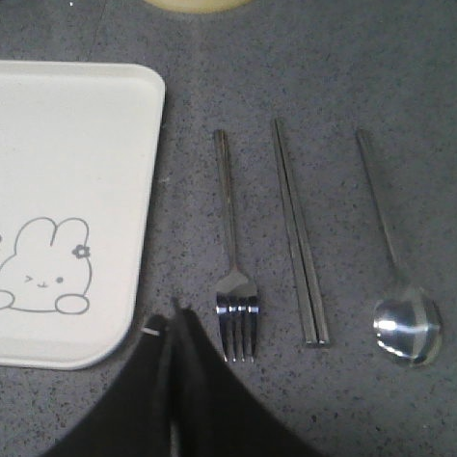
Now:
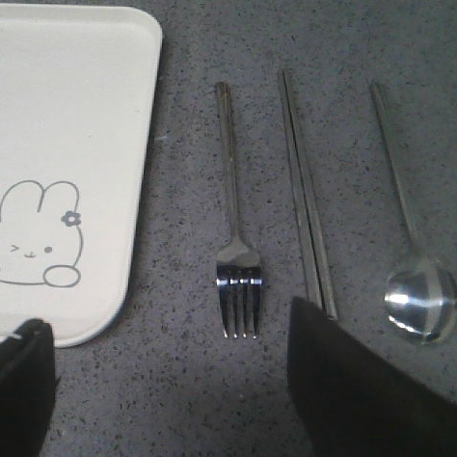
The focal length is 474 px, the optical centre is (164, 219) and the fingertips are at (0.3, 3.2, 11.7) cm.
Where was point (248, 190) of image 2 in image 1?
[245, 226]
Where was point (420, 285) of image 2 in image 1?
[406, 312]
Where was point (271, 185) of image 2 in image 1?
[266, 221]
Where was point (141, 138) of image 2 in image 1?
[146, 179]
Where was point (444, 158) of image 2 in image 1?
[425, 197]
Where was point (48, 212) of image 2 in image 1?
[60, 246]
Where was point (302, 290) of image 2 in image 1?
[296, 317]
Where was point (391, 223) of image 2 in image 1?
[378, 255]
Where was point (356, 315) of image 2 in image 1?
[347, 340]
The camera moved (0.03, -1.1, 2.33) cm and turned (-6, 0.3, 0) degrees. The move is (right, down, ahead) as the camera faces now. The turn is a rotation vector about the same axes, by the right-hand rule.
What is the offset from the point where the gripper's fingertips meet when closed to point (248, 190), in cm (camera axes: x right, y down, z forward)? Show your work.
In image 1: (245, 226)
Lens distortion: small
Corrected for the turn = (245, 226) rotated by (6, -0.3, 0) degrees = (243, 176)
Disparity in y = 176 - 190 = -14 px
Pixels from centre = 176 - 219 = -43 px
Depth = (focal length · move down - pixels from centre · move ahead) / disparity = (474 · (-1.1) - (-43) · 2.33) / (-14) = (-521.4 - (-100.19)) / (-14) = -421.21 / (-14) = 30.1 cm
Right of the camera = (x - centre x) · depth / focal length = (248 - 164) · 30.1 / 474 = 5.3 cm
Down from the camera = (y - centre y) · depth / focal length = (190 - 219) · 30.1 / 474 = -1.8 cm
Offset = (right, down, depth) - fingertips = (5.3, -1.8, 30.1) - (0.3, 3.2, 11.7) = (5.0, -5.0, 18.4) cm
Between the fingers? no
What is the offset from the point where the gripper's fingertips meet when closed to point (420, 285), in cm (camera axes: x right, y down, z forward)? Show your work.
In image 1: (406, 312)
Lens distortion: small
Corrected for the turn = (406, 312) rotated by (6, -0.3, 0) degrees = (399, 261)
Disparity in y = 261 - 285 = -24 px
Pixels from centre = 261 - 219 = 42 px
Depth = (focal length · move down - pixels from centre · move ahead) / disparity = (474 · (-1.1) - 42 · 2.33) / (-24) = (-521.4 - 97.86) / (-24) = -619.26 / (-24) = 25.8 cm
Right of the camera = (x - centre x) · depth / focal length = (420 - 164) · 25.8 / 474 = 13.9 cm
Down from the camera = (y - centre y) · depth / focal length = (285 - 219) · 25.8 / 474 = 3.6 cm
Offset = (right, down, depth) - fingertips = (13.9, 3.6, 25.8) - (0.3, 3.2, 11.7) = (13.6, 0.4, 14.1) cm
Between the fingers? no
